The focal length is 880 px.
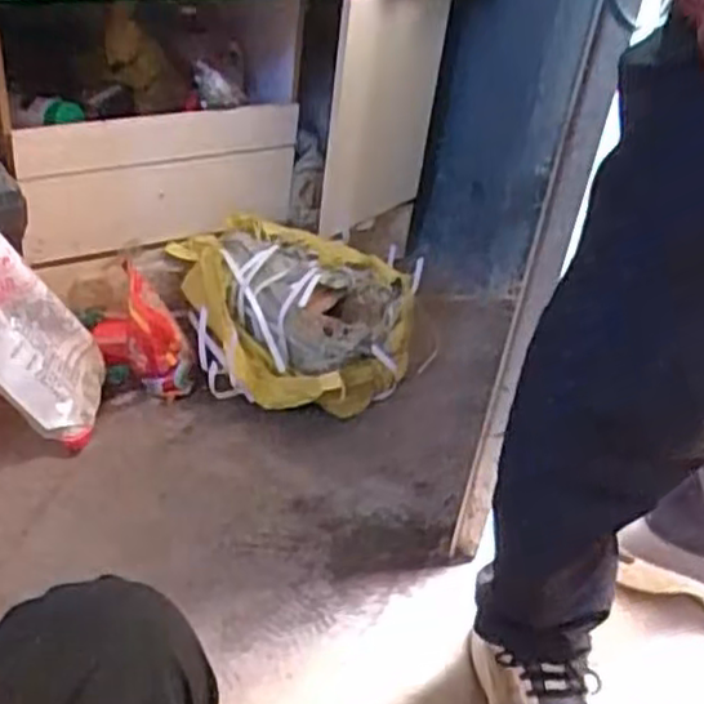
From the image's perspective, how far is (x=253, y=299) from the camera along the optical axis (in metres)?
1.344

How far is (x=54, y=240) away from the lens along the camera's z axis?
4.506 feet

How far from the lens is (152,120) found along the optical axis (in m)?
1.309

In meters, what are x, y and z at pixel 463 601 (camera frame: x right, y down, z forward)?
(0.134, 0.302, 1.058)

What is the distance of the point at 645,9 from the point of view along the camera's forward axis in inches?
31.09

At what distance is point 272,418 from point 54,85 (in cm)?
64.7

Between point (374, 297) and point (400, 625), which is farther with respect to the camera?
point (374, 297)

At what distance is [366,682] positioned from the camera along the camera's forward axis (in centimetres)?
96.4

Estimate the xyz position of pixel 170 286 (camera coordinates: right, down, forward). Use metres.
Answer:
(-0.296, -0.105, 1.433)

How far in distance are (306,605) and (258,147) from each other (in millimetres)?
755

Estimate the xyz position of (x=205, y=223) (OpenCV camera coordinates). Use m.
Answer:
(-0.239, -0.206, 1.443)

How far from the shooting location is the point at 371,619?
102.7cm

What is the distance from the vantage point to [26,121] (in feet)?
4.054

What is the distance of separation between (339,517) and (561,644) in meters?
0.378

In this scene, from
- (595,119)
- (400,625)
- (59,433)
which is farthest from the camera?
(59,433)

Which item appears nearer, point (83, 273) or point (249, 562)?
point (249, 562)

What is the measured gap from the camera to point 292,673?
0.958 meters

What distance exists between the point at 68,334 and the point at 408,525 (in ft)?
1.759

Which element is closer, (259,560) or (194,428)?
(259,560)

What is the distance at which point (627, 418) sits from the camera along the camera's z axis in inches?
30.59

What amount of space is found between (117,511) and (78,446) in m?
0.113

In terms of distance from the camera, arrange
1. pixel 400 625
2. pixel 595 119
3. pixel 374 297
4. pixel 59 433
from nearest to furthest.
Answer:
pixel 595 119 < pixel 400 625 < pixel 59 433 < pixel 374 297

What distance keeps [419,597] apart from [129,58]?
2.931 feet
